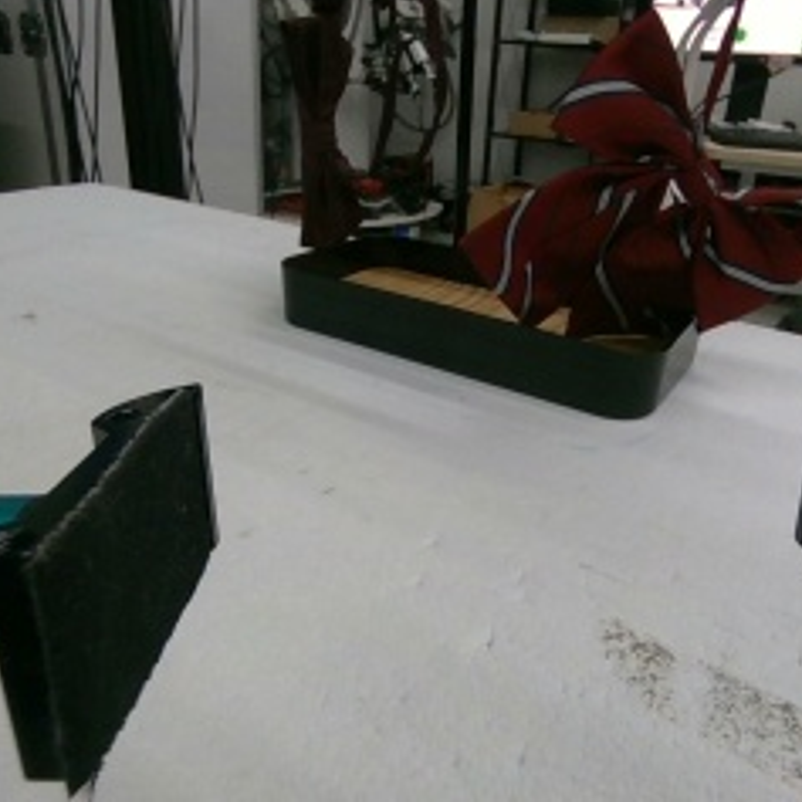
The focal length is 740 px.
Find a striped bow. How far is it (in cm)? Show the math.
Pixel: (631, 245)
Opposite edges: (525, 321), (707, 160)
Apparent size = √((707 − 525)² + (321 − 160)²) = 243 px
Actual size ≈ 9.5 cm
Distance from the camera = focal length × actual size / apparent size = 740 × 9.5 / 243 = 28.9 cm
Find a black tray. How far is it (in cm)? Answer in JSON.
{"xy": [607, 380], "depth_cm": 29.4}
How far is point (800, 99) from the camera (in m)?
2.75
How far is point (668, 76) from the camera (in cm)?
27.6
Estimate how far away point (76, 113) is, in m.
1.28
